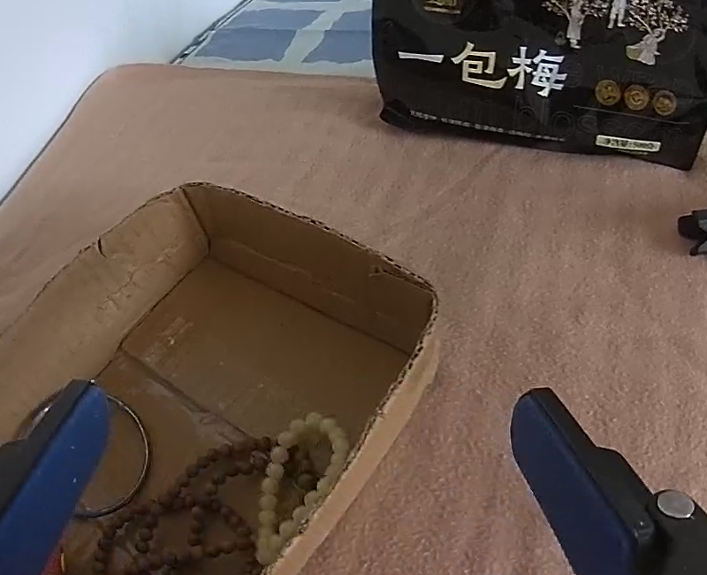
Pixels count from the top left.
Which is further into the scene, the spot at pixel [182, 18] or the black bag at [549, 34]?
The spot at pixel [182, 18].
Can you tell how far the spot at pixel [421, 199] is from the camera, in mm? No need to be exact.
~339 mm.
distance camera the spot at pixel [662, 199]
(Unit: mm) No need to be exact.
~313 mm.
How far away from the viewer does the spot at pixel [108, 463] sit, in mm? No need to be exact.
~247 mm.
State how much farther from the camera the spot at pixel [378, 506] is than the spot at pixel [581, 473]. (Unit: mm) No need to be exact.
~144 mm.
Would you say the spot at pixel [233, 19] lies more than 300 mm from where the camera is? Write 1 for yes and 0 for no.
1
